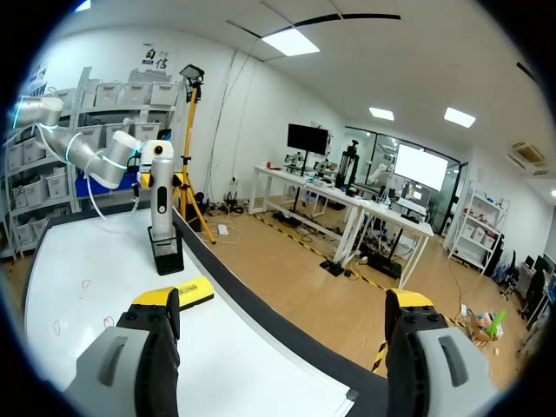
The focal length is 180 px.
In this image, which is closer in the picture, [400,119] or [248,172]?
[248,172]

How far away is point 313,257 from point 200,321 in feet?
6.011

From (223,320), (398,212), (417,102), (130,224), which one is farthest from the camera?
(417,102)

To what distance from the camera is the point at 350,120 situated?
5178mm

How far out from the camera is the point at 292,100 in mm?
3305

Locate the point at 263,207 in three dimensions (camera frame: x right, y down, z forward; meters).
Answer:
(-0.309, -0.086, 2.982)

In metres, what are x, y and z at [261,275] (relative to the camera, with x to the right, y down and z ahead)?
(-0.186, 0.569, 1.573)

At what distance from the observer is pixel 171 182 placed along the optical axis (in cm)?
32.2

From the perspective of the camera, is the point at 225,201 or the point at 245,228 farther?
the point at 225,201

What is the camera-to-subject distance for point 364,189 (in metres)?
3.125

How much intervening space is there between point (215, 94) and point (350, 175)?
3.705 m

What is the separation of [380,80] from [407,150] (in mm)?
1701

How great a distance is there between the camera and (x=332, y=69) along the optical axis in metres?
2.389

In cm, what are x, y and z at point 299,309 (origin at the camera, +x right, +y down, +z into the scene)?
(12.9, 75.1, 127.2)

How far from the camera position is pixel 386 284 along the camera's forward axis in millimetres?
1670

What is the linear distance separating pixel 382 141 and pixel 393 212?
4247 millimetres

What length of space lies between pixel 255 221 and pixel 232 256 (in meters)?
0.902

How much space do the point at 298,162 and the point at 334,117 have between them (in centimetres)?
272.8

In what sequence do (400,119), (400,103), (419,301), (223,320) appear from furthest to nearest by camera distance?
(400,119)
(400,103)
(223,320)
(419,301)

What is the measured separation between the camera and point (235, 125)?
263.3 cm

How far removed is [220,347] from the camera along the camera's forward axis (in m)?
0.234

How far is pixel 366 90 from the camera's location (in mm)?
2797

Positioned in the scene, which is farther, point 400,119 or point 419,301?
point 400,119
